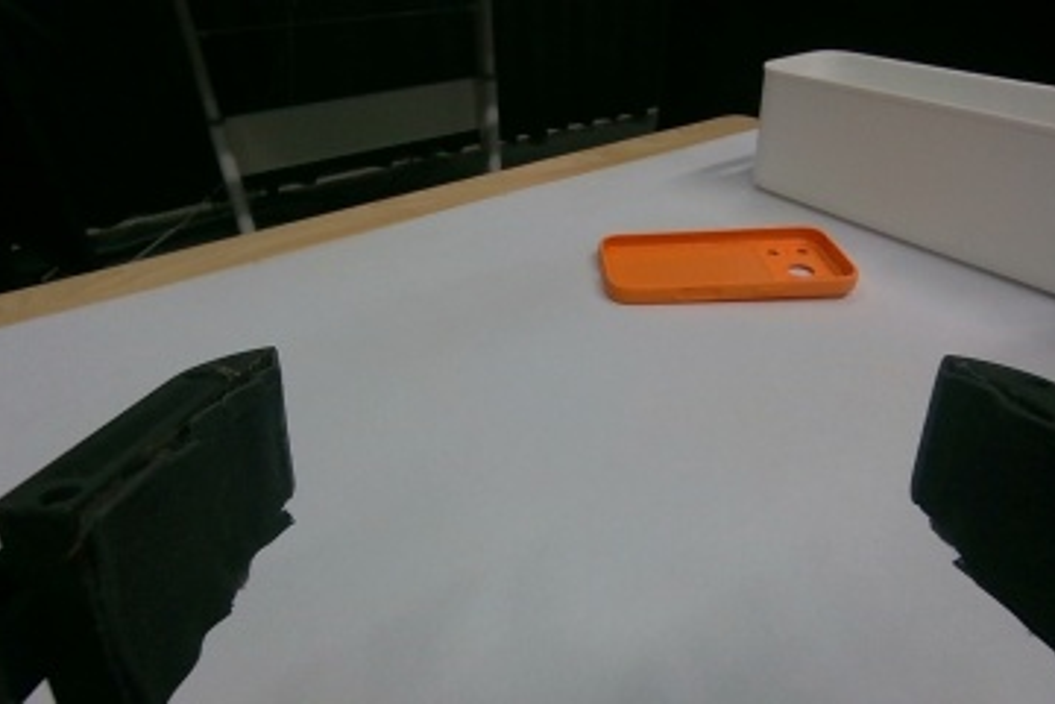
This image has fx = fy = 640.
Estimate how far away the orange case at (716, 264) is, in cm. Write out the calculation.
True span ≈ 15.6 cm
Edge pixels: (602, 268), (851, 261)
Span in pixels = √((851 - 602)² + (268 - 261)²) = 249 px
Depth = focal length × true span / span in pixels = 640 × 15.6 / 249 = 40.1 cm
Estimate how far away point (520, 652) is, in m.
0.204
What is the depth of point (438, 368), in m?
0.330
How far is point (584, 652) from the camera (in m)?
0.204
